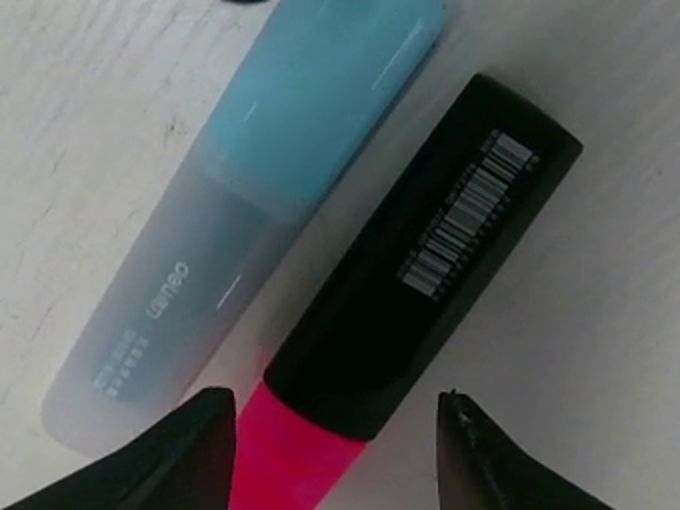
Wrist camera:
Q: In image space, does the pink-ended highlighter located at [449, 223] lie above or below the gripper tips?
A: In the picture, the pink-ended highlighter located at [449, 223] is above the gripper tips.
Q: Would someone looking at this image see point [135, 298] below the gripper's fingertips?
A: No.
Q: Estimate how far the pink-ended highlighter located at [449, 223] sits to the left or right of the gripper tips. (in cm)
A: My estimate is 2.1 cm right.
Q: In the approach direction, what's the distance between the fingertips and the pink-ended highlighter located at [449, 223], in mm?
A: 22 mm forward.
